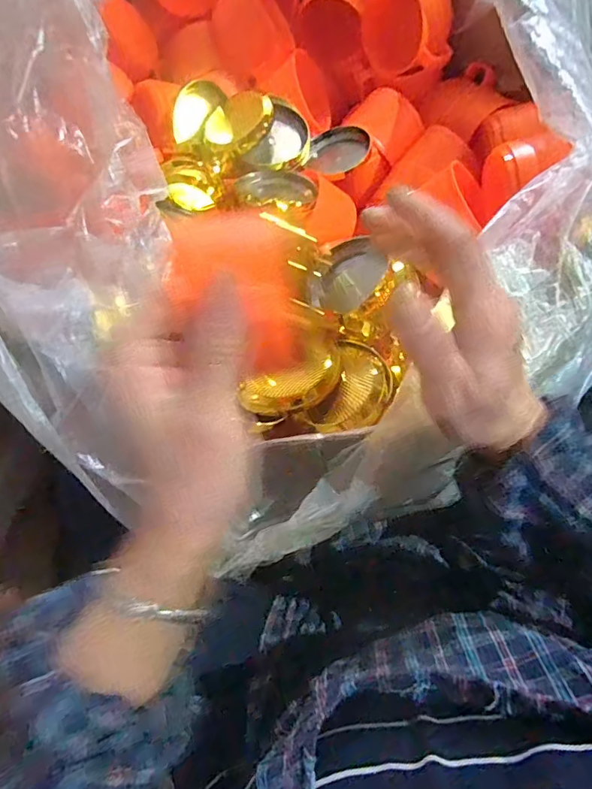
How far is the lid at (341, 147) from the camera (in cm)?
57.1
